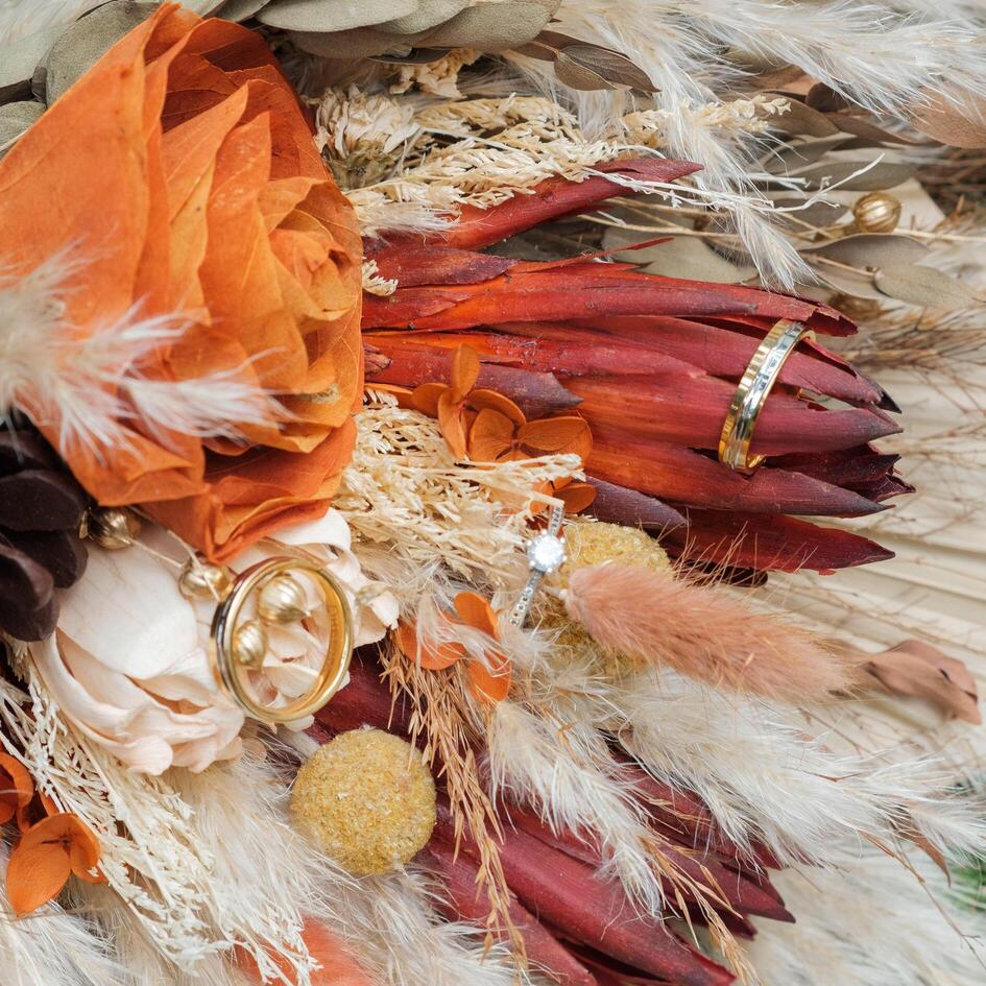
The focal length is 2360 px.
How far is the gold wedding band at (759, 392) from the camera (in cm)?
31.9
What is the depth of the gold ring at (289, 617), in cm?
31.4
